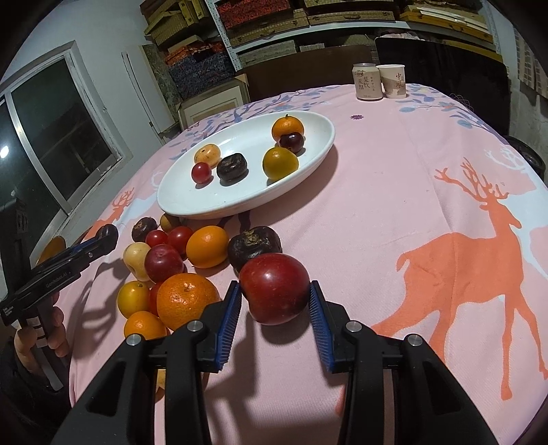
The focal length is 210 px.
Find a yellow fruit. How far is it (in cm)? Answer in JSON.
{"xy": [280, 163], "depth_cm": 20.3}
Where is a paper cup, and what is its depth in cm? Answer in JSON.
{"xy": [393, 74], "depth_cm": 31.6}
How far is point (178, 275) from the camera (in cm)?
13.7
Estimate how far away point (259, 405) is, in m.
0.095
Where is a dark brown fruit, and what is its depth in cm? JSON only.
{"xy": [145, 224], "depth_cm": 24.7}
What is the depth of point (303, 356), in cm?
11.1
